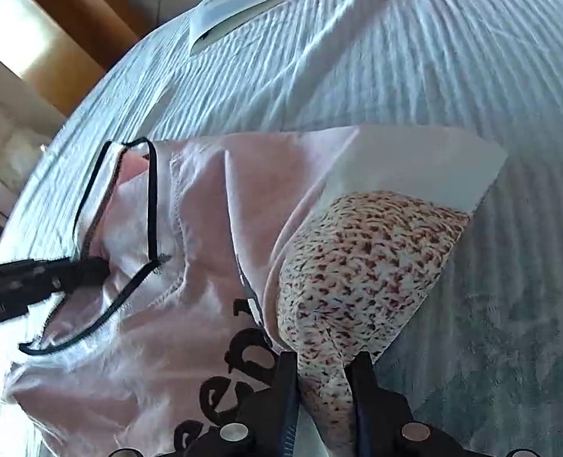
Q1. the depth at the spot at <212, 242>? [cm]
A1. It's 16 centimeters away.

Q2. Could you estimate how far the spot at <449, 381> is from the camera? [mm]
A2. I'd estimate 106 millimeters.

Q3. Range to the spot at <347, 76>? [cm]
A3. I'd estimate 22 centimeters.

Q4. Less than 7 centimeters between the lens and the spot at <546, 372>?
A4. No.

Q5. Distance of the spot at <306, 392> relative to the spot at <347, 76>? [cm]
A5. My estimate is 19 centimeters.

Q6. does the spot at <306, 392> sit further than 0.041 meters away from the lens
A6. Yes.

